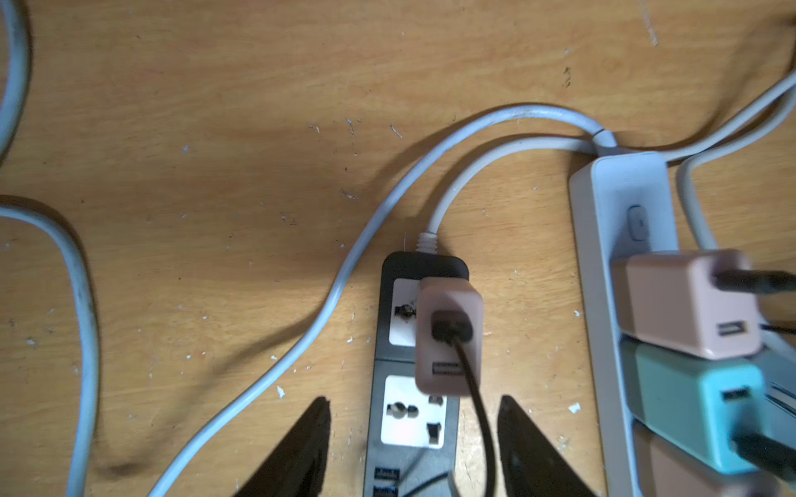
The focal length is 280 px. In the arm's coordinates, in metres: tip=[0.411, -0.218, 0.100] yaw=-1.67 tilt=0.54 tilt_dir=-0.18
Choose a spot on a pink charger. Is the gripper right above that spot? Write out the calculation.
Pink charger: pixel (448, 383)
Where the gripper would land: (403, 359)
Gap right in the picture ~ 0.016 m
Gap up in the picture ~ 0.004 m
Picture right, in the arm's axes = (cos(yaw), sin(yaw)) = (cos(-1.67), sin(-1.67)) = (-0.099, -0.995)
Picture up, in the arm's axes = (-sin(yaw), cos(yaw)) = (0.995, -0.099)
Move = gap right * picture right + gap up * picture up = 0.016 * (-0.099, -0.995) + 0.004 * (0.995, -0.099) = (0.002, -0.016) m
New position = tip + move = (0.411, -0.218) + (0.002, -0.016) = (0.413, -0.234) m
Length of the move = sqrt(0.002**2 + (-0.016)**2) = 0.016 m
Lined up (within 0.02 m)? 0.016 < 0.02, so yes
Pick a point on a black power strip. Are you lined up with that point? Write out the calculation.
Black power strip: pixel (413, 455)
Where the gripper would land: (403, 359)
Gap right in the picture ~ 0.005 m
Gap up in the picture ~ -0.048 m
Picture right, in the arm's axes = (cos(yaw), sin(yaw)) = (cos(-1.67), sin(-1.67)) = (-0.099, -0.995)
Picture up, in the arm's axes = (-sin(yaw), cos(yaw)) = (0.995, -0.099)
Move = gap right * picture right + gap up * picture up = 0.005 * (-0.099, -0.995) + (-0.048) * (0.995, -0.099) = (-0.048, 0.000) m
New position = tip + move = (0.411, -0.218) + (-0.048, 0.000) = (0.363, -0.218) m
Length of the move = sqrt((-0.048)**2 + 0.000**2) = 0.048 m
Lined up (within 0.02 m)? 0.048 >= 0.02, so no
